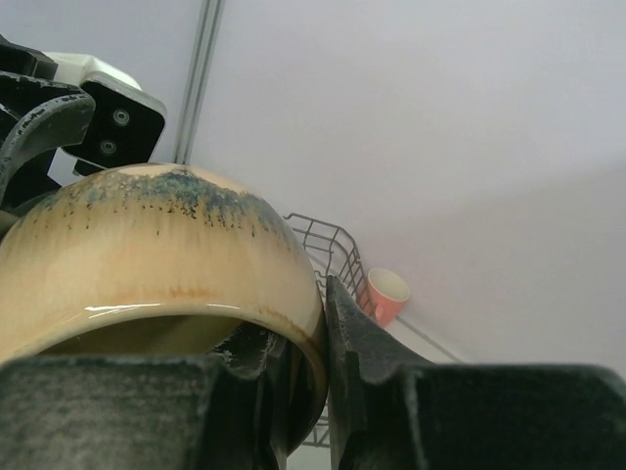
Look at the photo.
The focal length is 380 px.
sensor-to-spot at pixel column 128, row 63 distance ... 732 mm
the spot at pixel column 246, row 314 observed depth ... 86 mm
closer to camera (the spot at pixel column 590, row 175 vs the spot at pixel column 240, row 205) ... the spot at pixel column 240, row 205
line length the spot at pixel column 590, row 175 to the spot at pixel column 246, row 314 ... 645 mm
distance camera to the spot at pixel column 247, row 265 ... 94 mm
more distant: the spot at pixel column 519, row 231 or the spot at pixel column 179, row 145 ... the spot at pixel column 179, row 145
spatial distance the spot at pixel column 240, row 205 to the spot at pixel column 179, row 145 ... 936 mm
